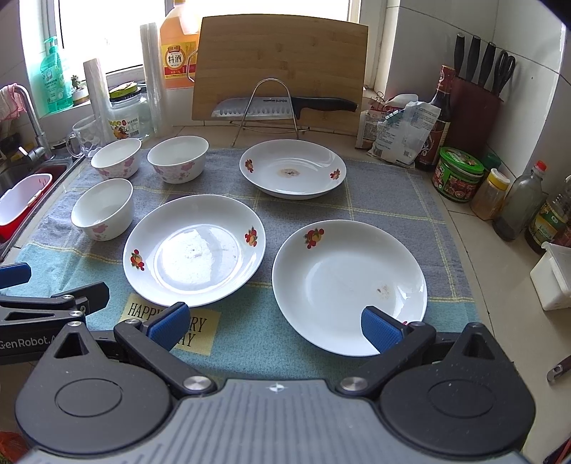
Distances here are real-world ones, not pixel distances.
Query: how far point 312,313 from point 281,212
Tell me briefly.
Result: Around 0.172 meters.
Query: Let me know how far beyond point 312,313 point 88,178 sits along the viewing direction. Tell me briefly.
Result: Point 88,178 is 0.178 meters farther back.
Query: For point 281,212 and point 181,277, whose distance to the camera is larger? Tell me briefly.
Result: Farther: point 281,212
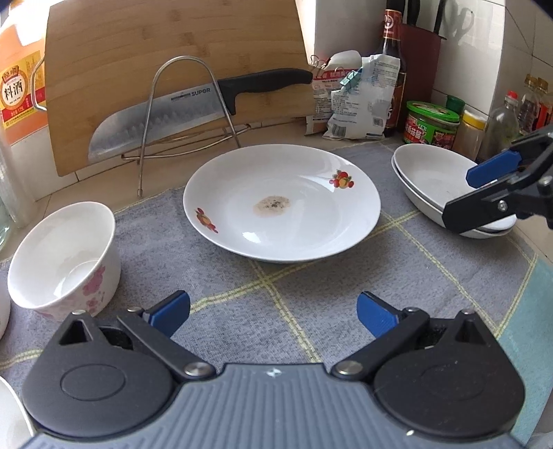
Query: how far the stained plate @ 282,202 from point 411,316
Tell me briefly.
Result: Around 0.189 meters.
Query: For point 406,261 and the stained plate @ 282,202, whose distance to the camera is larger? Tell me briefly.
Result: Farther: the stained plate @ 282,202
